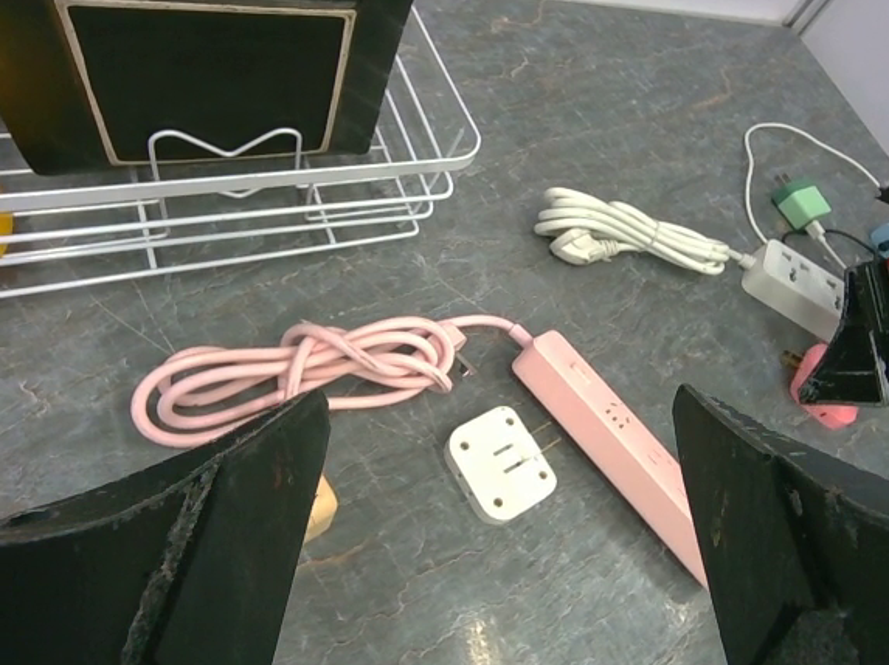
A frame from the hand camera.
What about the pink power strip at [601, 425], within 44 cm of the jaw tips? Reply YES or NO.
YES
